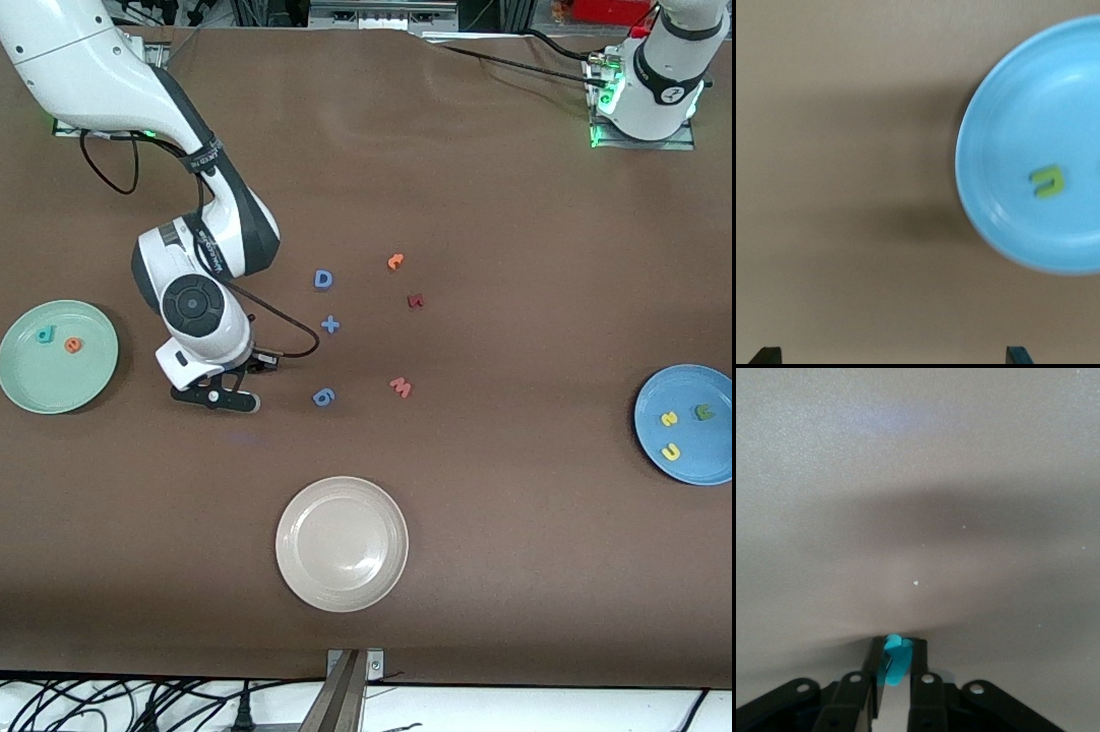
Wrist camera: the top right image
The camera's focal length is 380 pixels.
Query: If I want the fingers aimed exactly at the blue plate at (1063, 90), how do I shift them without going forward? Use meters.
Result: right by 0.118 and up by 0.142
